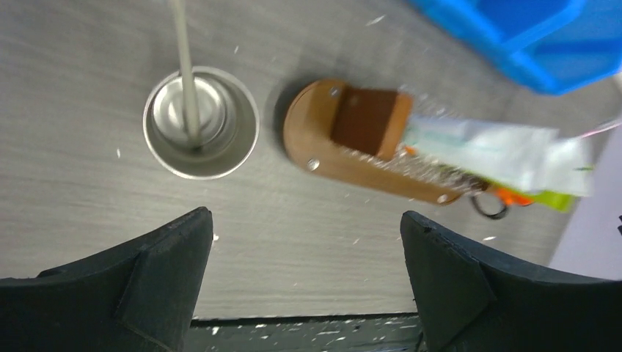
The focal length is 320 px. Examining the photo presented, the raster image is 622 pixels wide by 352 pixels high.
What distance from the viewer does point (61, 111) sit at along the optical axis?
0.245m

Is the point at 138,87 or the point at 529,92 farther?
the point at 529,92

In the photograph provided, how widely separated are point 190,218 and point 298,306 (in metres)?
0.329

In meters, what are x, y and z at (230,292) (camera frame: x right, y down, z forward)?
(-0.092, 0.131, 0.363)

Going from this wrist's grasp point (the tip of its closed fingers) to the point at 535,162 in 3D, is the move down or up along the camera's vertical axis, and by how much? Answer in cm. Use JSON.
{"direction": "up", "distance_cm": 2.9}

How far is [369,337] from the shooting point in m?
0.501

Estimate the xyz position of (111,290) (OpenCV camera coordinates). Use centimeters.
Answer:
(-4.7, 2.6, 7.4)

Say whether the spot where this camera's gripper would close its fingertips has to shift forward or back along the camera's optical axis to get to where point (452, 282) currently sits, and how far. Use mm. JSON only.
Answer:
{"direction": "back", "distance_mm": 54}

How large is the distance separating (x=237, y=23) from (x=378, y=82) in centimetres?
17.2

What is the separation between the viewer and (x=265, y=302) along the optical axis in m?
0.389

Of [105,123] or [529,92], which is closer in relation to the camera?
[105,123]

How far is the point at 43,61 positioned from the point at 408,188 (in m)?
0.378

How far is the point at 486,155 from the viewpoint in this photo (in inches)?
9.36

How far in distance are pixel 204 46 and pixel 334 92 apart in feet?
0.418

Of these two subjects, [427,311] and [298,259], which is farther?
[298,259]

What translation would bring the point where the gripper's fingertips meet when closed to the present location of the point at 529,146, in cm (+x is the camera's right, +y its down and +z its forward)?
(15.4, -4.0, 6.7)

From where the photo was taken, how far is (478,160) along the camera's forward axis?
9.58 inches

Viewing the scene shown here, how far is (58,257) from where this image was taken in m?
0.273

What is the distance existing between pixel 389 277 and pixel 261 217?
0.242 meters

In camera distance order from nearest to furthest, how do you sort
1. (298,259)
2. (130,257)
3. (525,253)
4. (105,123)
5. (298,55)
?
(130,257)
(105,123)
(298,55)
(298,259)
(525,253)

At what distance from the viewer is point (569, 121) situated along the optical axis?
58.8cm

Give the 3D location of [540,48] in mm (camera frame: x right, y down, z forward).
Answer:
(334, -188, 456)

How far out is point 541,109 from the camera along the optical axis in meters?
0.537

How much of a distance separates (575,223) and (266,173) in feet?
2.482

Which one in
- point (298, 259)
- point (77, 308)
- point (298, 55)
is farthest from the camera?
point (298, 259)

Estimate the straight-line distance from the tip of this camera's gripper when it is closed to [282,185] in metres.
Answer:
0.206

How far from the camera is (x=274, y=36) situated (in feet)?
0.991
